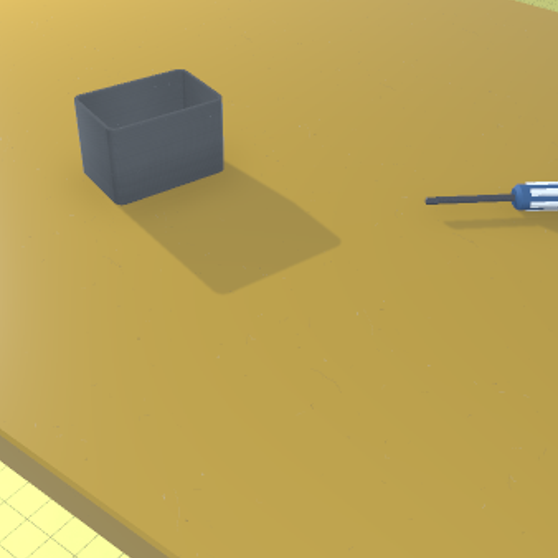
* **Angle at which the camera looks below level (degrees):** 39
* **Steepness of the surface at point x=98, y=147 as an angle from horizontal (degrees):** 90
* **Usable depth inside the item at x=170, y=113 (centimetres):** 6.1
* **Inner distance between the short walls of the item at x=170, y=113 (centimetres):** 9.0
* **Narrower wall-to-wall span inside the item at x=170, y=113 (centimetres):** 5.9
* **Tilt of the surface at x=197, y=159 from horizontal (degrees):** 90
